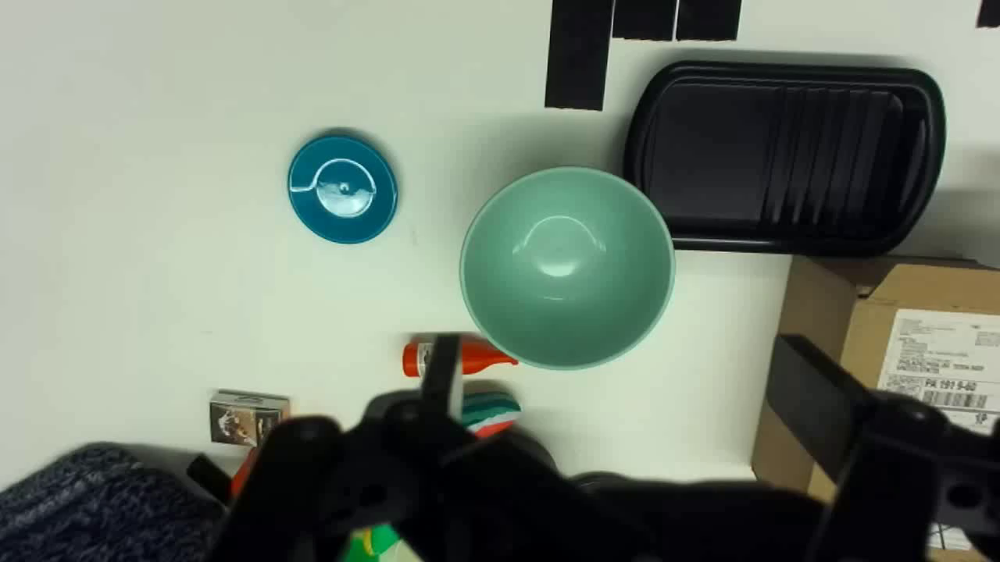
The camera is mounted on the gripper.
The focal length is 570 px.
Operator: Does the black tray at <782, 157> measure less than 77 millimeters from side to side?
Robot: Nope
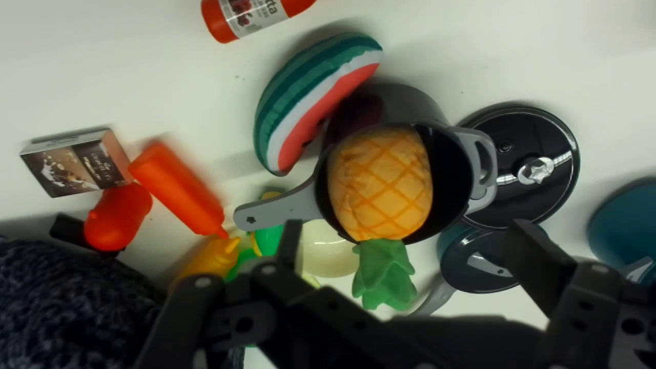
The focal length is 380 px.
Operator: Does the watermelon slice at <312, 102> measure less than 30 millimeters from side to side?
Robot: Nope
